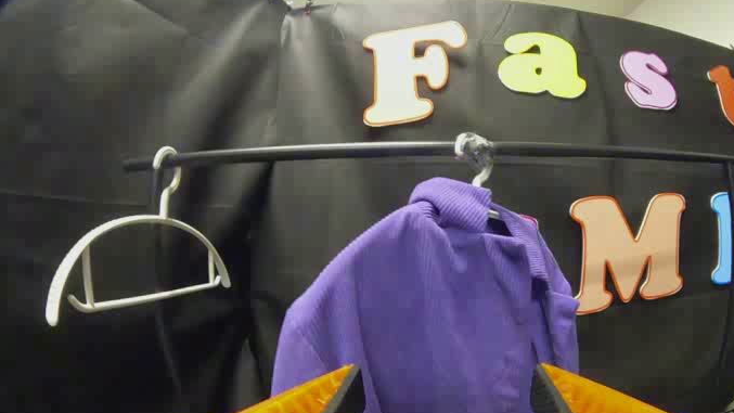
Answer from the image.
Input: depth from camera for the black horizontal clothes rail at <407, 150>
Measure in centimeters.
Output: ~33.7 centimeters
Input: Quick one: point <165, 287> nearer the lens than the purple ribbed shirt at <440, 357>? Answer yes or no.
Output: no
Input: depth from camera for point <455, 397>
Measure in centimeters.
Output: ~22.6 centimeters
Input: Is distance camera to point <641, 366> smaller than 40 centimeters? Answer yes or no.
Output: no
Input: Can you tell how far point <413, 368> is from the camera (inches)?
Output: ~9.1 inches
